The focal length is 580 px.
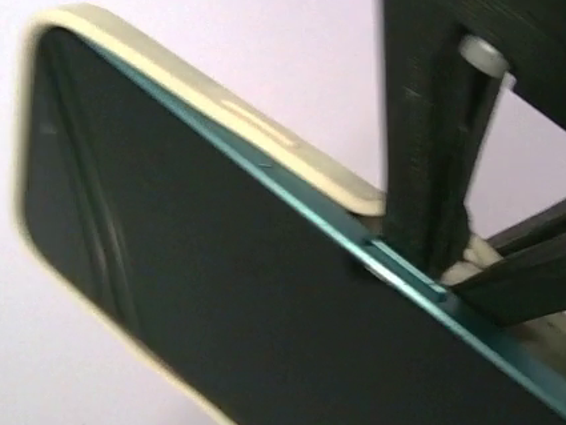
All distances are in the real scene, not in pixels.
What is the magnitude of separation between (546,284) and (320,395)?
0.194ft

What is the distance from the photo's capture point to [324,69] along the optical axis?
17.12 inches

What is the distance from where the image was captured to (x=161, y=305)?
146 millimetres

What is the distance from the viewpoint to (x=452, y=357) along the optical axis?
0.100 meters

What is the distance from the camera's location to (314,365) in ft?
0.404

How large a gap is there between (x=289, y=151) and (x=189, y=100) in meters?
0.022

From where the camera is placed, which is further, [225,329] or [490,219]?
[490,219]

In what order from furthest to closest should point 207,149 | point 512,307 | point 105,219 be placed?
1. point 105,219
2. point 207,149
3. point 512,307

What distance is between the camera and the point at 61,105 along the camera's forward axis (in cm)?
13.8

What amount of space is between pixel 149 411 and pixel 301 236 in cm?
34.5

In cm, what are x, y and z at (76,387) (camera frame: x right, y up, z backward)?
(-13.7, -11.8, -40.3)

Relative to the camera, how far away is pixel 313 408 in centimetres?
12.9

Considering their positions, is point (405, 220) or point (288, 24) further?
point (288, 24)

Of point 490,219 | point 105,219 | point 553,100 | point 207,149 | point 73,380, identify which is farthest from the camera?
point 490,219

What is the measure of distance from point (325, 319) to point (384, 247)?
2.1 cm

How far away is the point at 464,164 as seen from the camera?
0.323ft

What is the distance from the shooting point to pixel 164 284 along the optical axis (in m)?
0.142

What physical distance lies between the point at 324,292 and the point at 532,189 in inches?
16.15

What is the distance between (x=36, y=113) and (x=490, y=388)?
11.7cm

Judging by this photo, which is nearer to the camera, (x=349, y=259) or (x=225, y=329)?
(x=349, y=259)

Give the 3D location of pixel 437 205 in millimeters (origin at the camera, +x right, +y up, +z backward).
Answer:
(27, 1, -98)

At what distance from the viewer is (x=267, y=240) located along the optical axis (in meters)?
0.116

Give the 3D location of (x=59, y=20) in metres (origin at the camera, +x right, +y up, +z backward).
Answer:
(-0.045, 0.039, -0.128)
